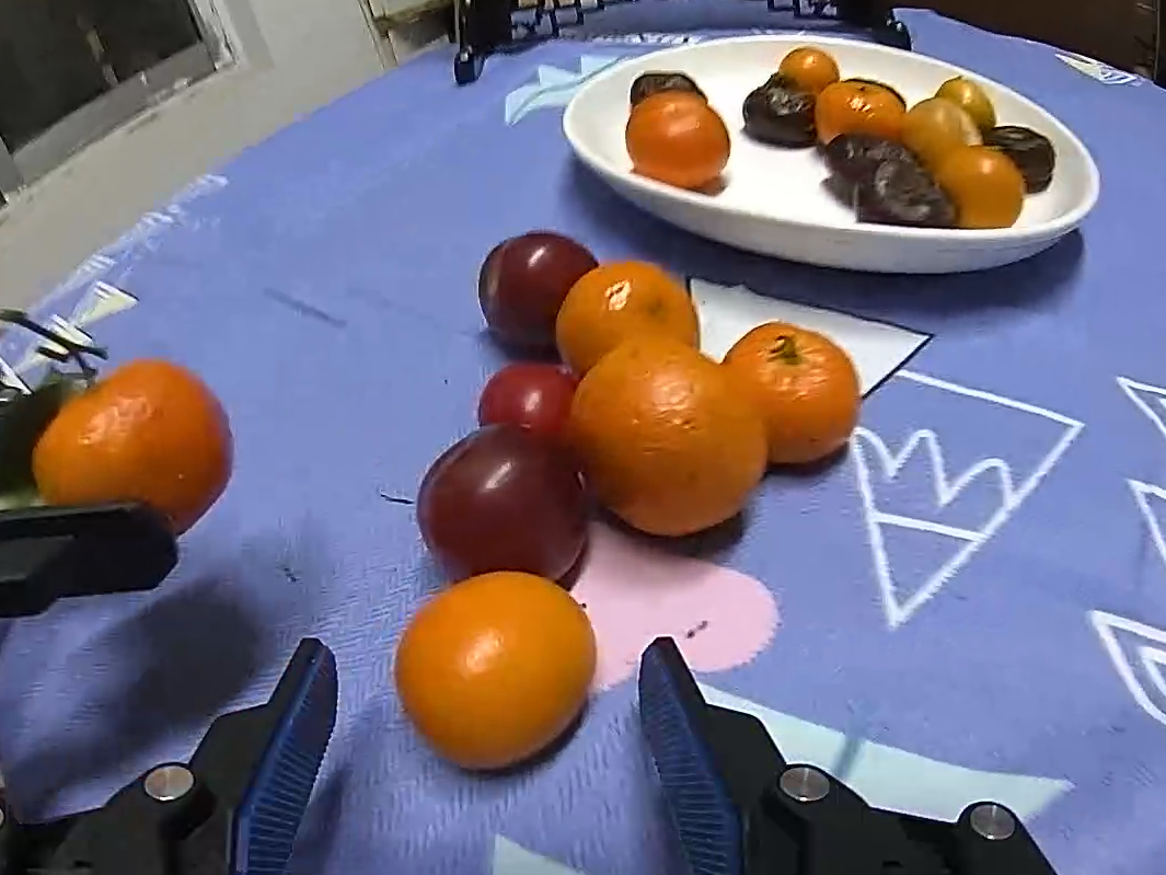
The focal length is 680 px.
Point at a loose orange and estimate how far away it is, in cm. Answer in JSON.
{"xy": [494, 670], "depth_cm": 11.7}
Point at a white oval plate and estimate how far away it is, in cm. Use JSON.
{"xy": [837, 235], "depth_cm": 18.2}
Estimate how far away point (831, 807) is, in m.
0.069
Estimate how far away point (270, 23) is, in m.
1.145
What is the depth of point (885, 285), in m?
0.207
